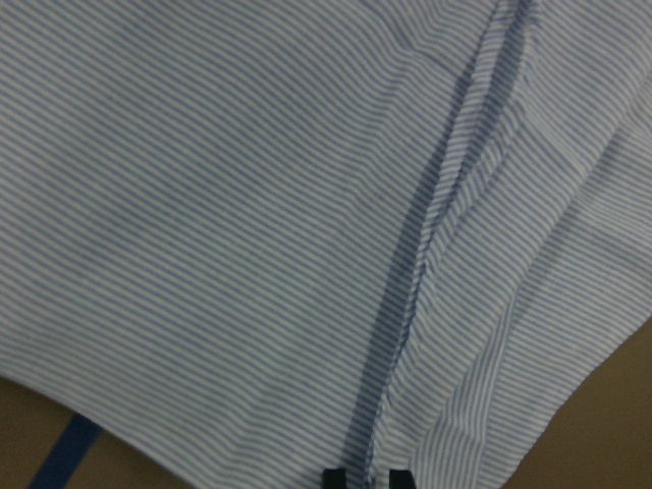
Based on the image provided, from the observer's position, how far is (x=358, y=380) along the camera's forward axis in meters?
0.165

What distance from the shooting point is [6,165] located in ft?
0.446

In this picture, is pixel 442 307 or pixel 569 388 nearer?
pixel 442 307

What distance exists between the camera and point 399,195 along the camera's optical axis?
0.167 metres

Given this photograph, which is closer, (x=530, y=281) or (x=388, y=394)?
(x=388, y=394)

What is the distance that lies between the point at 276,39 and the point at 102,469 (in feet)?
0.496

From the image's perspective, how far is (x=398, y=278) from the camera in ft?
0.553

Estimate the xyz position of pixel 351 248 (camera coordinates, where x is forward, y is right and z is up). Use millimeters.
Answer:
(164, 9, -2)

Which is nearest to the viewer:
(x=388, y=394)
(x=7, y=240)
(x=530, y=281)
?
(x=7, y=240)

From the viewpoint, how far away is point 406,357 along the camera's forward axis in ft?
0.509

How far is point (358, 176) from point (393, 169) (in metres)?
0.013

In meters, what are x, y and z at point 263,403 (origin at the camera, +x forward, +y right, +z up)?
(0.158, -0.021, -0.054)

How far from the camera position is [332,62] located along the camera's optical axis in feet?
0.510

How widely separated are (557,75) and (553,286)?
79 mm

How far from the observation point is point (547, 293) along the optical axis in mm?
184

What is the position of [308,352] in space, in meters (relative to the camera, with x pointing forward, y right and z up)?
(0.162, -0.007, -0.038)

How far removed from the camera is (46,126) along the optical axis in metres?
0.139

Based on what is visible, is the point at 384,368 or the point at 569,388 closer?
the point at 384,368

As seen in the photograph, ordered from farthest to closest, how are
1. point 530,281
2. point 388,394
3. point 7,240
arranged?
point 530,281
point 388,394
point 7,240

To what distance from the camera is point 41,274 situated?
5.52 inches

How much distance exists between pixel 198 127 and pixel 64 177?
4.2cm

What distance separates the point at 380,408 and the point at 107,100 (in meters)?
0.131

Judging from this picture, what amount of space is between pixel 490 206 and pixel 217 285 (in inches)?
3.80
